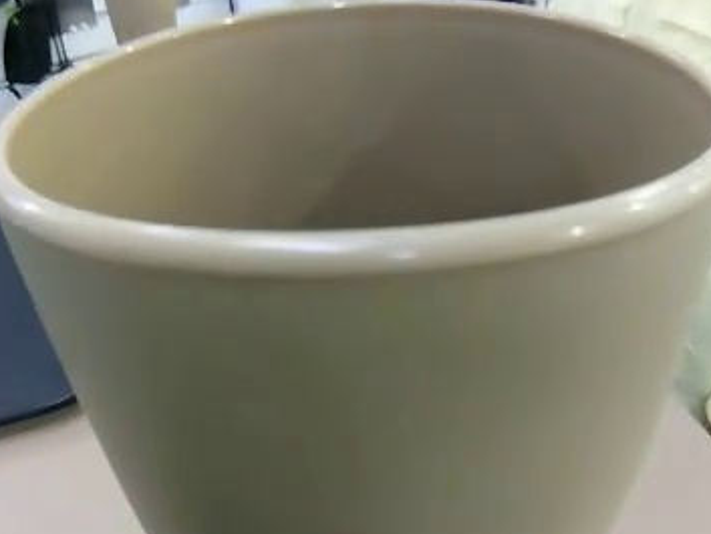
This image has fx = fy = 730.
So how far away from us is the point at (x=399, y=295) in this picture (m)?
0.048 m
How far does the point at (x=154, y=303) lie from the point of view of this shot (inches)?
2.0 in
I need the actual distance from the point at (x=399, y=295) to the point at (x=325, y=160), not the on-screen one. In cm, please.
7.2 cm
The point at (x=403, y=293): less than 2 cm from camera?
no
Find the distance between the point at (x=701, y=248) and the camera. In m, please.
0.059 m
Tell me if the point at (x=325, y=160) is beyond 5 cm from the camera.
yes
